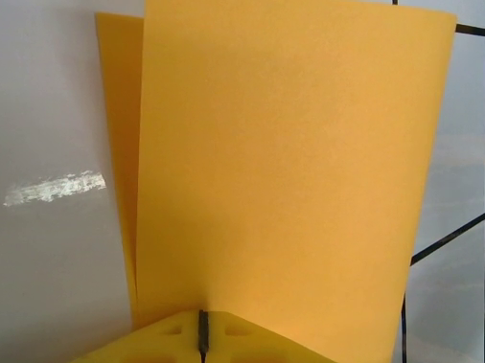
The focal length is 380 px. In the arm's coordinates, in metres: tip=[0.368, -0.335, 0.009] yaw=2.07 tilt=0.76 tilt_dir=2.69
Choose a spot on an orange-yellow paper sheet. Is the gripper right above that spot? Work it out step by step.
Orange-yellow paper sheet: at (228, 222)
Where the gripper would land: (196, 326)
Gap right in the image ≈ 0.001 m
Gap up in the image ≈ 0.027 m
Image right, in the arm's axes = (cos(yaw), sin(yaw)) = (cos(2.07), sin(2.07)) = (-0.479, 0.878)
Image up, in the arm's axes = (-sin(yaw), cos(yaw)) = (-0.878, -0.479)
Move = gap right × image right + gap up × image up = 0.001 × (-0.479, 0.878) + 0.027 × (-0.878, -0.479) = (-0.024, -0.012) m
Target = tip + move = (0.368, -0.335) + (-0.024, -0.012) = (0.344, -0.347) m
Distance to move = √((-0.024)² + (-0.012)²) = 0.027 m
Lined up (within 0.02 m)? 0.027 ≥ 0.02, so no
